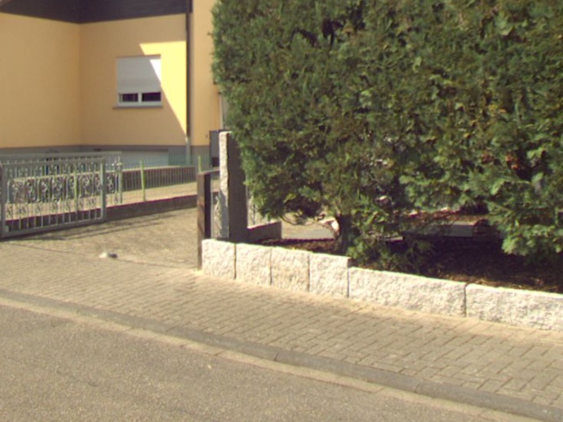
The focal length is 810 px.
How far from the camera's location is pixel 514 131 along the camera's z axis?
597 cm

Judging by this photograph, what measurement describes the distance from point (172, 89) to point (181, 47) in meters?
1.05

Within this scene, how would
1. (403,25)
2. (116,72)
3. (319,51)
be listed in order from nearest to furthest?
(403,25), (319,51), (116,72)

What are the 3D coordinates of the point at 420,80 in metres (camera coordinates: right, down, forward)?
(1.06, -0.98, 6.31)

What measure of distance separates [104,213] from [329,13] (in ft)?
19.7

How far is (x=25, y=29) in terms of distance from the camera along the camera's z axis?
1947 centimetres

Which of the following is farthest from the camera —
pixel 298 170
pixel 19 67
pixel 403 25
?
pixel 19 67

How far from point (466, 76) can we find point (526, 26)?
1.75 feet

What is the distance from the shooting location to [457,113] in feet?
20.4

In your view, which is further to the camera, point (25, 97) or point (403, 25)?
point (25, 97)

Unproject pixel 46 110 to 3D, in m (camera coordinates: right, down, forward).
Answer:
(-6.05, -2.50, 20.35)

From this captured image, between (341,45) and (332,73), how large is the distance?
0.77ft

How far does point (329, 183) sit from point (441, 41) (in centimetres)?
151

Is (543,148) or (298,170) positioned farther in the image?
(298,170)

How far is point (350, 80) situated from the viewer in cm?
665

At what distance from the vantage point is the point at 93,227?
11.3 metres

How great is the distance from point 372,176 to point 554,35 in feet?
5.87

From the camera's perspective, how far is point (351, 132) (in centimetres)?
681

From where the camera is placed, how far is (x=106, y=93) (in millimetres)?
21017

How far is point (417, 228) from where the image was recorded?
697cm

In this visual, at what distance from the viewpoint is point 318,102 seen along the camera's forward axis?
6888mm

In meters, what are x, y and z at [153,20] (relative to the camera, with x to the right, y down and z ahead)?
(-3.27, -4.71, 20.16)

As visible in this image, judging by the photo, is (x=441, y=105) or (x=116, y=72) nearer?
(x=441, y=105)
